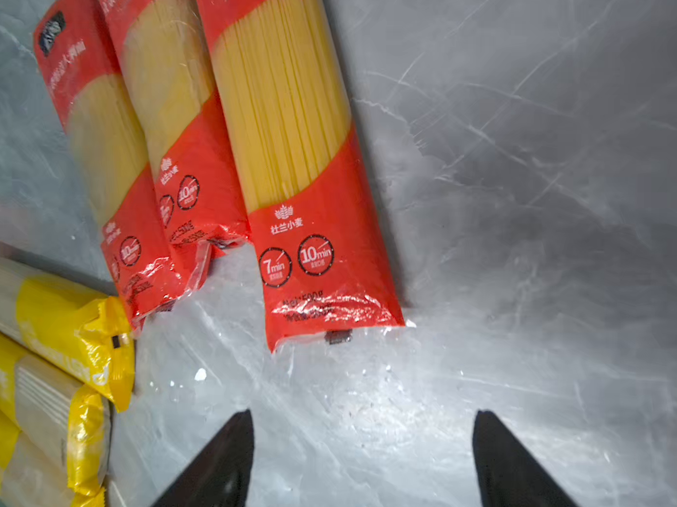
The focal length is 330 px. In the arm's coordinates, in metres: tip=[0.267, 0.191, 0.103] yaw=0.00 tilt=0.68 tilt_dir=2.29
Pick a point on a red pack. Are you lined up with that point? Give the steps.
Red pack: at (155, 276)
Spot straight below the gripper: (438, 346)
Offset right in the image ≈ -0.199 m
Offset up in the image ≈ 0.030 m
Image right, in the arm's axes = (cos(yaw), sin(yaw)) = (cos(0.00), sin(0.00)) = (1.000, 0.000)
Image up, in the arm's axes = (-sin(yaw), cos(yaw)) = (0.000, 1.000)
Move = offset right · image right + offset up · image up = -0.199 · (1.000, 0.000) + 0.030 · (0.000, 1.000) = (-0.199, 0.030) m
Goal = tip + move = (0.267, 0.191) + (-0.199, 0.030) = (0.068, 0.221) m
Distance to move = √((-0.199)² + 0.030²) = 0.201 m
Lined up (within 0.02 m)? 0.201 ≥ 0.02, so no
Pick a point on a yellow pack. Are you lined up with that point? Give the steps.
Yellow pack: at (58, 316)
Spot straight below the gripper: (438, 346)
Offset right in the image ≈ -0.321 m
Offset up in the image ≈ -0.006 m (as if seen from straight overhead; perspective puts the point's pixel above the landing spot)
Image right, in the arm's axes = (cos(yaw), sin(yaw)) = (cos(0.00), sin(0.00)) = (1.000, 0.000)
Image up, in the arm's axes = (-sin(yaw), cos(yaw)) = (0.000, 1.000)
Move = offset right · image right + offset up · image up = -0.321 · (1.000, 0.000) + (-0.006) · (0.000, 1.000) = (-0.321, -0.006) m
Goal = tip + move = (0.267, 0.191) + (-0.321, -0.006) = (-0.054, 0.185) m
Distance to move = √((-0.321)² + (-0.006)²) = 0.321 m
Lined up (within 0.02 m)? 0.321 ≥ 0.02, so no
